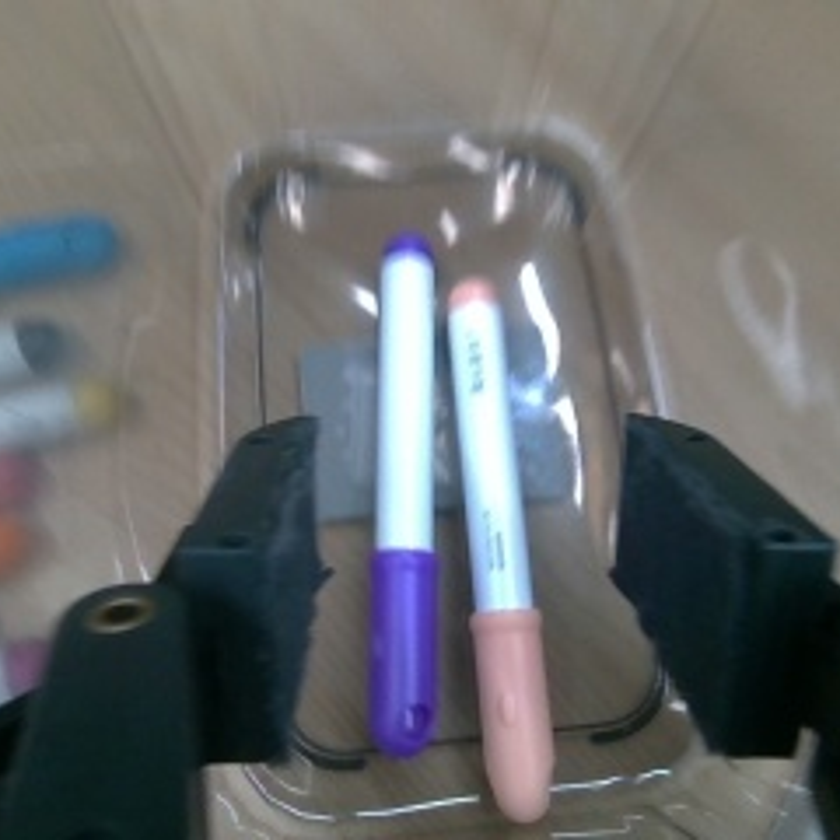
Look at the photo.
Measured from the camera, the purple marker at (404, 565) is 18.2 centimetres away.
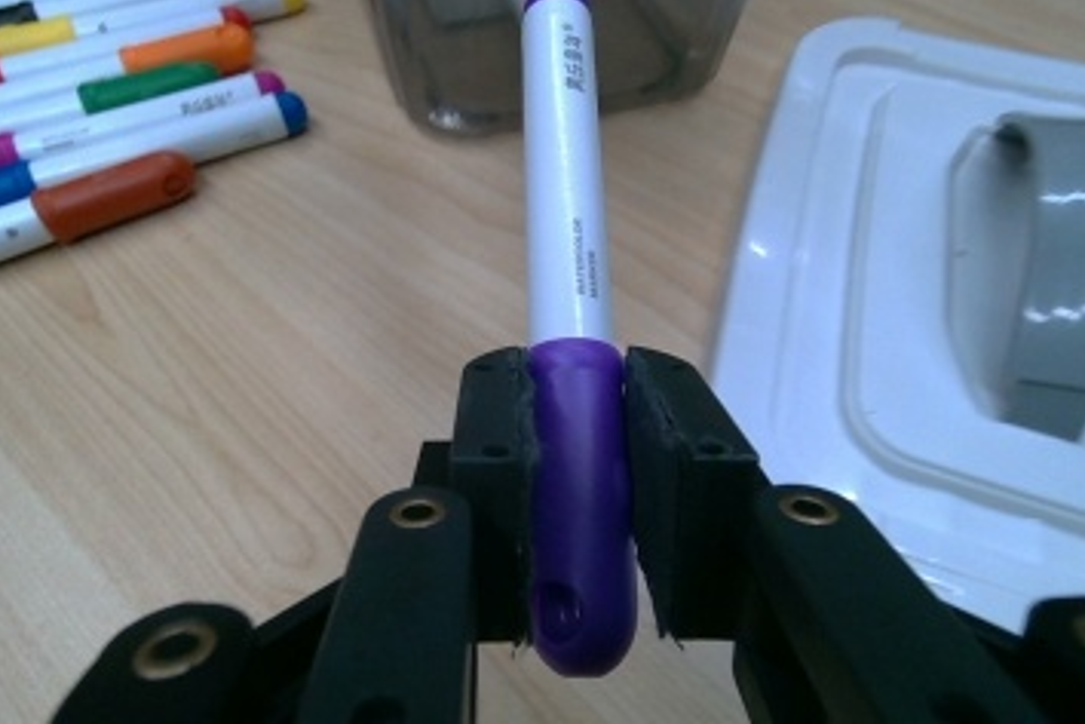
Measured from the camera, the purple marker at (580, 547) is 8.7 centimetres away.
